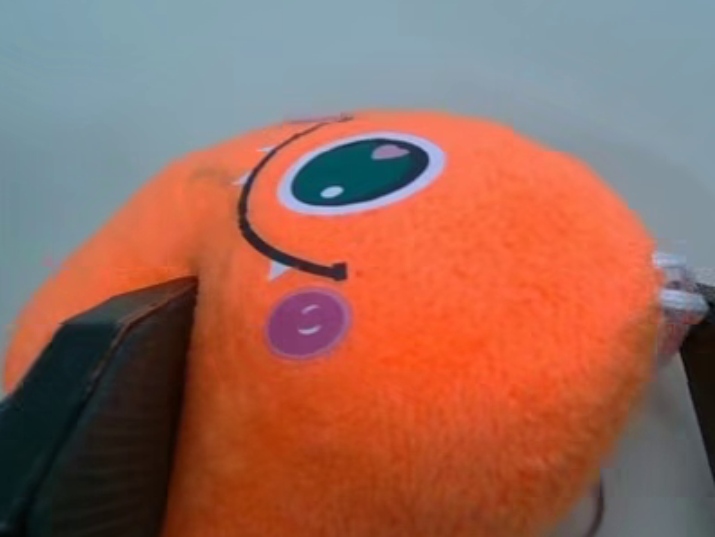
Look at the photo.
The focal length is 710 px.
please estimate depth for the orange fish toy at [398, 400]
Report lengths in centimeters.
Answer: 7.3 centimeters
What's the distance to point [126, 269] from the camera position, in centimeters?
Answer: 11.0 centimeters
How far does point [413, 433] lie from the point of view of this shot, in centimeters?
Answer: 7.2 centimeters
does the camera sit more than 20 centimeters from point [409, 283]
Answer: nope
